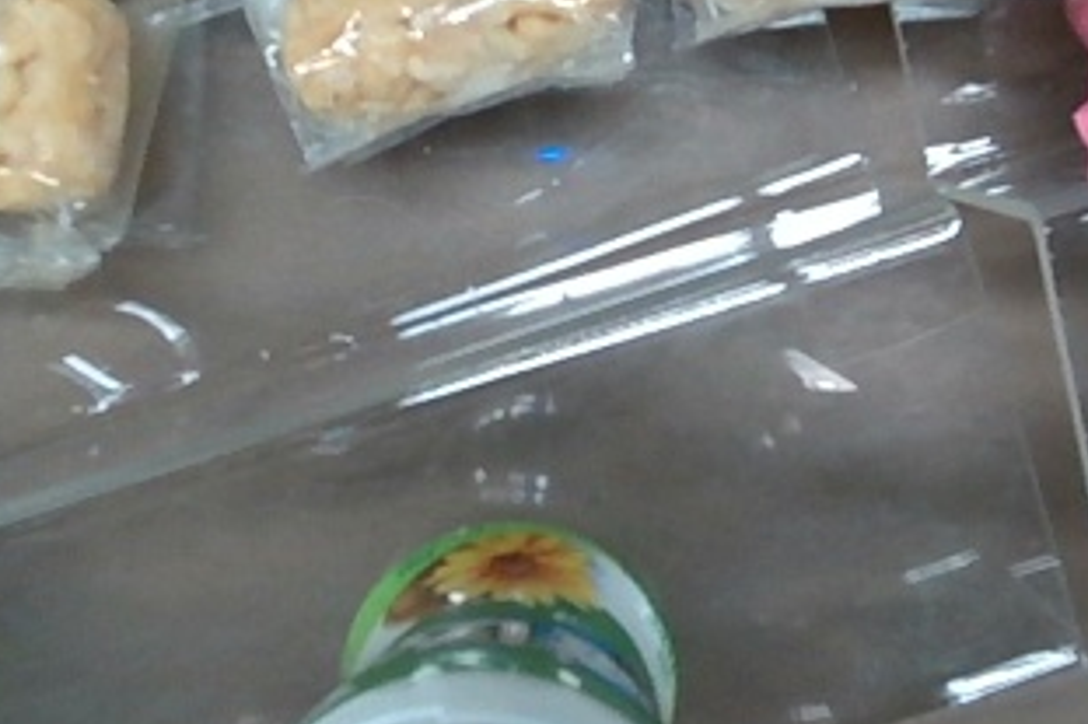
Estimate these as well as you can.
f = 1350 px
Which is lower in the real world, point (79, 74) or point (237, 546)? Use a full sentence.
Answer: Of point (79, 74) and point (237, 546), point (237, 546) is lower.
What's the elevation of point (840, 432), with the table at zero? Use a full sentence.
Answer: Point (840, 432) is 0.0 cm above the table.
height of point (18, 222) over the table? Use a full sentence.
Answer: Relative to the table, the height of point (18, 222) is 5.8 cm.
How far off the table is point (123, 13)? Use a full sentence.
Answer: Relative to the table, the height of point (123, 13) is 4.0 cm.
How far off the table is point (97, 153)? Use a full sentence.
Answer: Measured up from the table, point (97, 153) is at 5.2 cm.
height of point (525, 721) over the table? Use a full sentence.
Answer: Point (525, 721) is 16.2 cm above the table.
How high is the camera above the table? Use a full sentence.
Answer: The camera is 29.2 cm above the table.
